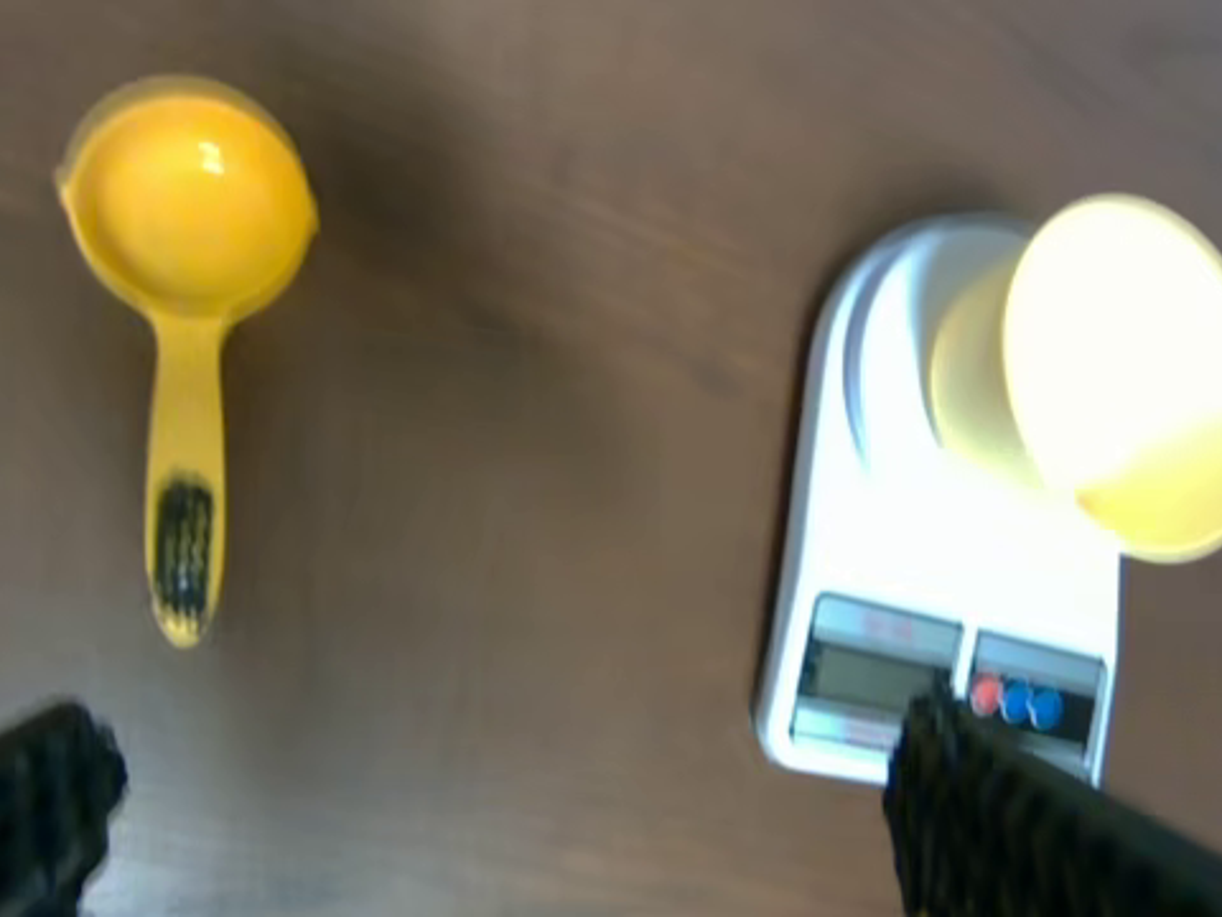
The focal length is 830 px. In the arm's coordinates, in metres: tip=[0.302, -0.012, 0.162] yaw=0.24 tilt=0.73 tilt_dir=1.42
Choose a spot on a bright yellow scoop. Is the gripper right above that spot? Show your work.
Bright yellow scoop: pixel (184, 192)
Spot straight below the gripper: (327, 677)
Error right in the image ~ -0.052 m
Error up in the image ~ 0.140 m
Image right, in the arm's axes = (cos(yaw), sin(yaw)) = (cos(0.24), sin(0.24)) = (0.971, 0.238)
Image up, in the arm's axes = (-sin(yaw), cos(yaw)) = (-0.238, 0.971)
Move = error right * image right + error up * image up = -0.052 * (0.971, 0.238) + 0.140 * (-0.238, 0.971) = (-0.084, 0.124) m
Target = tip + move = (0.302, -0.012) + (-0.084, 0.124) = (0.218, 0.112) m
Length of the move = sqrt((-0.084)**2 + 0.124**2) = 0.150 m
Lined up (within 0.02 m)? 0.150 >= 0.02, so no
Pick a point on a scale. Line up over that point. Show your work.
Scale: pixel (948, 571)
Spot straight below the gripper: (327, 677)
Error right in the image ~ 0.221 m
Error up in the image ~ 0.039 m
Image right, in the arm's axes = (cos(yaw), sin(yaw)) = (cos(0.24), sin(0.24)) = (0.971, 0.238)
Image up, in the arm's axes = (-sin(yaw), cos(yaw)) = (-0.238, 0.971)
Move = error right * image right + error up * image up = 0.221 * (0.971, 0.238) + 0.039 * (-0.238, 0.971) = (0.205, 0.090) m
Target = tip + move = (0.302, -0.012) + (0.205, 0.090) = (0.507, 0.078) m
Length of the move = sqrt(0.205**2 + 0.090**2) = 0.224 m
Already lined up (within 0.02 m)? 0.224 >= 0.02, so no
